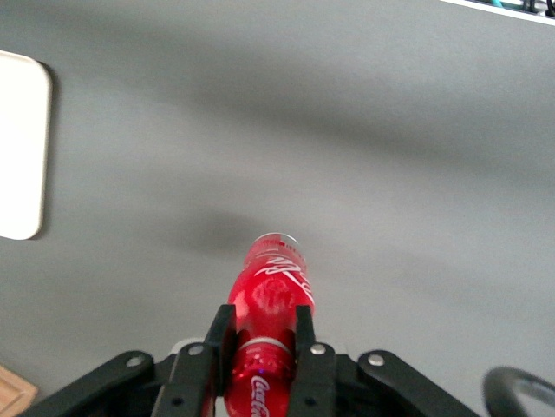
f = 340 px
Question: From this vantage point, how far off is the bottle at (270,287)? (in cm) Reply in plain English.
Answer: The range from the camera to the bottle at (270,287) is 16.3 cm.

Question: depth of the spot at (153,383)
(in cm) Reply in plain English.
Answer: In this image, the depth of the spot at (153,383) is roughly 8.4 cm.

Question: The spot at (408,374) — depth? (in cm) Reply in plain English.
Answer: Looking through the camera, the spot at (408,374) is about 9.4 cm away.

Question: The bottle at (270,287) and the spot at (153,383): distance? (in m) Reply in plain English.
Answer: The vector from the bottle at (270,287) to the spot at (153,383) has a length of 0.084 m.

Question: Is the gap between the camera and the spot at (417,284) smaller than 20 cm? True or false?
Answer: false

